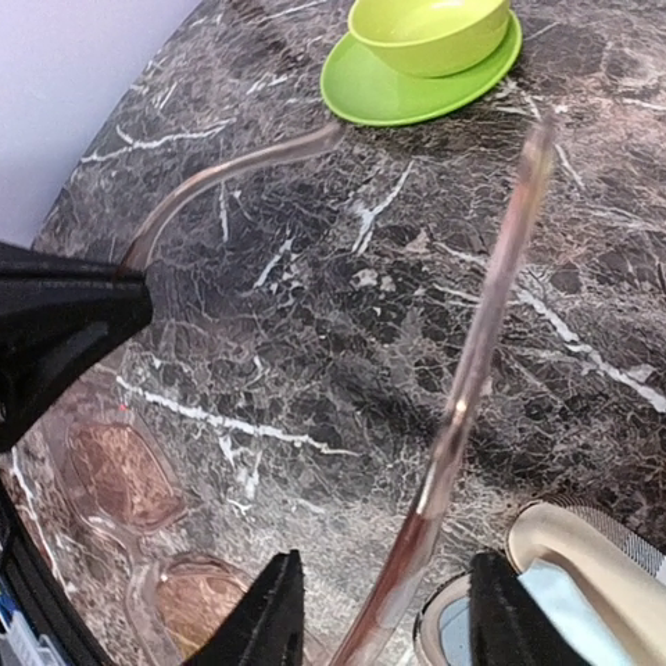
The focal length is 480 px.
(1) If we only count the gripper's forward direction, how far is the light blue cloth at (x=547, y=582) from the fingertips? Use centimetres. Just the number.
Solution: 4.7
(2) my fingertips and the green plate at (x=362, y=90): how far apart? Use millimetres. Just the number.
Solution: 320
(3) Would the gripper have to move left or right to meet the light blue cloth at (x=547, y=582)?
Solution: right
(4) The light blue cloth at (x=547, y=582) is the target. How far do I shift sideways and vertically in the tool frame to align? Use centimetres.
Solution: 6.6 to the right, then 7.7 down
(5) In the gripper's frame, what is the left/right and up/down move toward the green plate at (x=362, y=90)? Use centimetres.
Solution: 1.8 to the left, then 11.1 up
